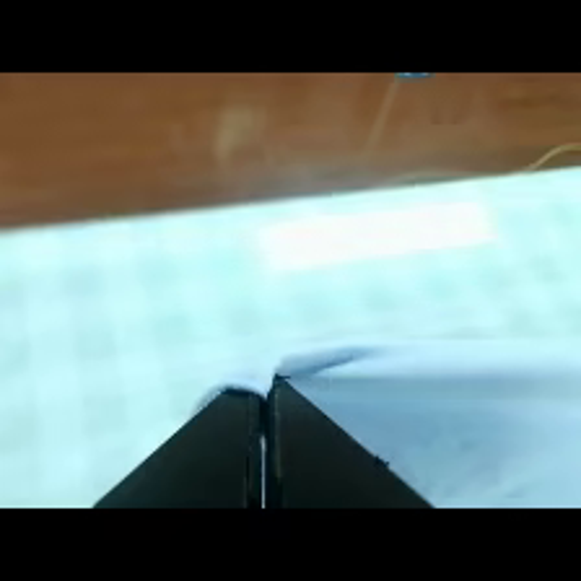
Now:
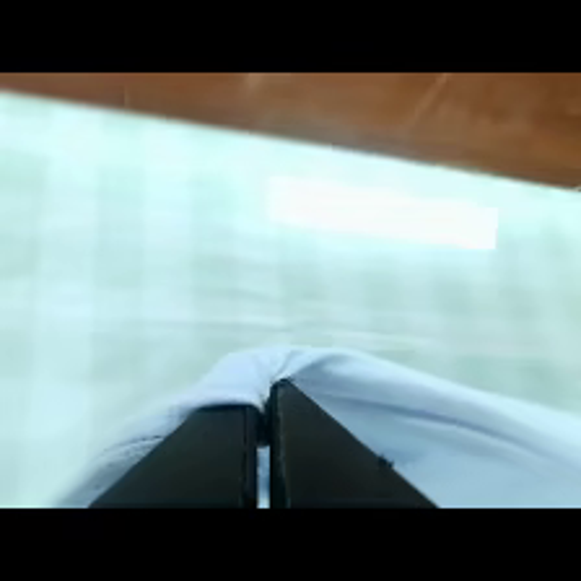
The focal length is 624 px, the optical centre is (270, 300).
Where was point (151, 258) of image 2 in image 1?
[120, 331]
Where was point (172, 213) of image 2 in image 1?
[130, 291]
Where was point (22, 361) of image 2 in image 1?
[32, 439]
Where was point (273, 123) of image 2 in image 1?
[199, 194]
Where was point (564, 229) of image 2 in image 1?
[476, 212]
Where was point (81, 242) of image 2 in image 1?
[60, 333]
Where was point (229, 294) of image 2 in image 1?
[190, 343]
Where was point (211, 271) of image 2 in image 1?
[171, 328]
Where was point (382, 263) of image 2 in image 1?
[317, 284]
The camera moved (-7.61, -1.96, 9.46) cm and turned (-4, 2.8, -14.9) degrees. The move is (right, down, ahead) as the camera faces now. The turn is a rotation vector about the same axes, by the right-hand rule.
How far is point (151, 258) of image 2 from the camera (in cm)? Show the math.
Match in image 1: (120, 331)
Lens distortion: small
Without the rotation = (120, 331) rotated by (4, -2.8, 14.9) degrees = (90, 244)
Parallax in x = 90 - 151 = -61 px
Pixels from centre = 90 - 270 = -180 px
Depth = (focal length · move right - pixels from centre · move ahead) / parallax = (624 · (-7.61) - (-180) · 9.46) / (-61) = (-4748.64 - (-1702.8)) / (-61) = -3045.84 / (-61) = 49.9 cm
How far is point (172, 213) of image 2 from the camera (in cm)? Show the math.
Match in image 1: (130, 291)
Lens distortion: small
Without the rotation = (130, 291) rotated by (4, -2.8, 14.9) degrees = (110, 207)
Parallax in x = 110 - 172 = -62 px
Pixels from centre = 110 - 270 = -160 px
Depth = (focal length · move right - pixels from centre · move ahead) / parallax = (624 · (-7.61) - (-160) · 9.46) / (-62) = (-4748.64 - (-1513.6)) / (-62) = -3235.04 / (-62) = 52.2 cm
